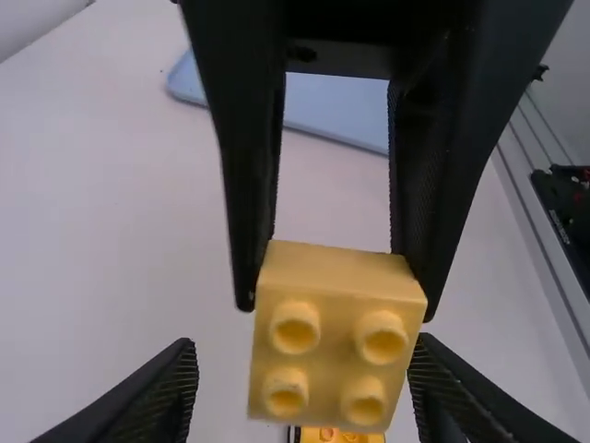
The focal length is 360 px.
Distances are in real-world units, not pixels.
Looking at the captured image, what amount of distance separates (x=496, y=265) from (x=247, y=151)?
41.5cm

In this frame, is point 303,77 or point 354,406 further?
point 303,77

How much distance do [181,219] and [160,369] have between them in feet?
0.94

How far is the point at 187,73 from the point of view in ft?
1.63

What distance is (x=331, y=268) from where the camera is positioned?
74 millimetres

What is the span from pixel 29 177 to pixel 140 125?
0.13m

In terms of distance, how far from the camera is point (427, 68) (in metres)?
0.09

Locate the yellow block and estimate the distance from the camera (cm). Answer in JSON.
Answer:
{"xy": [336, 337], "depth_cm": 7.0}

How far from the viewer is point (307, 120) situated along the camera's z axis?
1.607 feet

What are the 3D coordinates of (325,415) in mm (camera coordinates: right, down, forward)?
(5, 42, 78)

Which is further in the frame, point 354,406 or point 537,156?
point 537,156

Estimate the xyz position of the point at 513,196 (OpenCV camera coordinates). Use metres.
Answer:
(0.287, -0.039, 0.489)

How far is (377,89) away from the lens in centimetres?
59.4

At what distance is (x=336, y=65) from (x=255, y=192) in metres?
0.07

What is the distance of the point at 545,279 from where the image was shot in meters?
0.40

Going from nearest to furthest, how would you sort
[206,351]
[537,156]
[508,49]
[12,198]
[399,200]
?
[508,49] < [399,200] < [206,351] < [12,198] < [537,156]

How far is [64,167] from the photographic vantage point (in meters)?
0.35

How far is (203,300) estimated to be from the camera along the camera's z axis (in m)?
0.29
